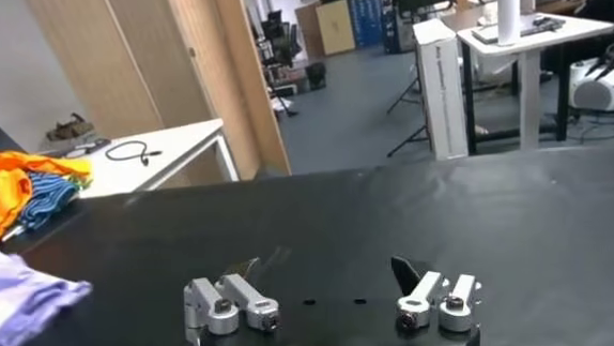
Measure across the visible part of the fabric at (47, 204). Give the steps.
Physical size ~ 12.6 cm
Edges: (44, 222), (54, 174)
Size in the image = sqrt((54 - 44)**2 + (222 - 174)**2) = 49 px
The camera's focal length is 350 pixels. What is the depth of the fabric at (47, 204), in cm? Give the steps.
Depth = focal length * physical size / size in the image = 350 * 12.6 / 49 = 90.0 cm
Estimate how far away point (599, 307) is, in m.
0.303
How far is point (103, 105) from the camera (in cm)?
243.1
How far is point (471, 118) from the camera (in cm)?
220.7
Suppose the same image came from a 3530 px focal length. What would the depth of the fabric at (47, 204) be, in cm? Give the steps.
Depth = focal length * physical size / size in the image = 3530 * 12.6 / 49 = 907.7 cm
